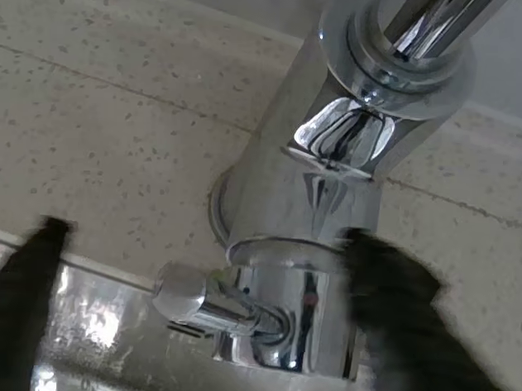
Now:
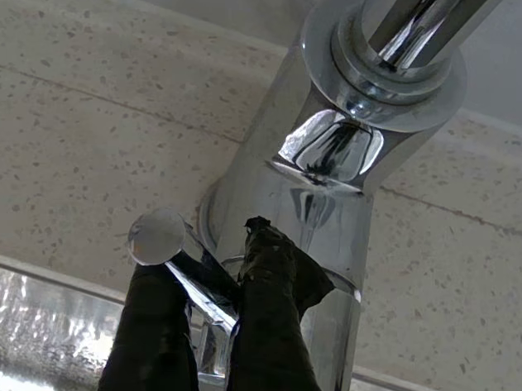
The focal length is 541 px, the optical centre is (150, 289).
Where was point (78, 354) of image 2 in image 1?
[86, 338]
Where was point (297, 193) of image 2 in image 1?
[310, 177]
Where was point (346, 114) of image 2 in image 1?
[360, 102]
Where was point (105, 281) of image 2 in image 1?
[118, 264]
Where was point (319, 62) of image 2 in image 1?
[336, 51]
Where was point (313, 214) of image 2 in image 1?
[326, 199]
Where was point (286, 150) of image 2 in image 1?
[301, 136]
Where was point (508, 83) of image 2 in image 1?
[515, 78]
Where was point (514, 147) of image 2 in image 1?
[519, 140]
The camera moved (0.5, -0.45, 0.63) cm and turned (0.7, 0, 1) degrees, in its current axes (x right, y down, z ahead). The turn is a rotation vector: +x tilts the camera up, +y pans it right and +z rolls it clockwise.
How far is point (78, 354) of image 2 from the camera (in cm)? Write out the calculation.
Same point in image 1: (86, 338)
Lens distortion: small
Corrected for the turn = (86, 338) rotated by (-0.7, 0, -1) degrees = (87, 346)
Shift in x = 87 - 78 = 9 px, too small to triangulate
Depth by eye ~ 31.6 cm
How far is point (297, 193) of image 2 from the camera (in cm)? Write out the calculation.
Same point in image 1: (310, 177)
Lens distortion: small
Corrected for the turn = (310, 177) rotated by (-0.7, 0, -1) degrees = (308, 181)
Shift in y = 181 - 193 = -12 px
Pixels from centre = 181 - 289 = -108 px
Depth = (focal length * move down - pixels from centre * move ahead) / shift = (541 * (-0.45) - (-108) * 0.63) / (-12) = (-243.45 - (-68.04)) / (-12) = -175.41 / (-12) = 14.6 cm
